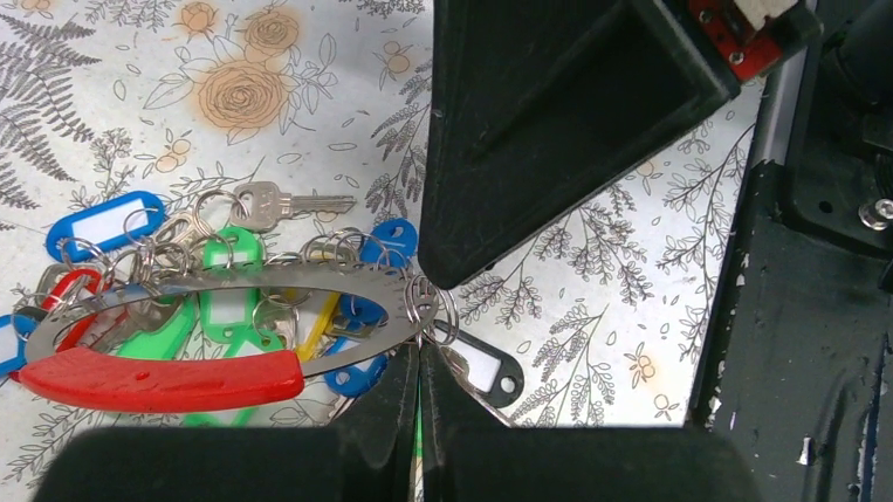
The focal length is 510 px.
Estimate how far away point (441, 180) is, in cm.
12.5
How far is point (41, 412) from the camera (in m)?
0.186
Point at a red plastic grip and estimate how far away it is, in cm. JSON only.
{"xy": [87, 379], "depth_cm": 12.7}
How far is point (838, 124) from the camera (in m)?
0.238
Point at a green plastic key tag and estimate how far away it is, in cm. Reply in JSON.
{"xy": [225, 307], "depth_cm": 19.5}
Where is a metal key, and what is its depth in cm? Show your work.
Location: (273, 205)
Opposite edges: (232, 206), (351, 206)
Size in the image = 351 - 232 = 119 px
Physical size ≈ 5.2 cm
Depth = focal length * physical size / size in the image = 510 * 5.2 / 119 = 22.3 cm
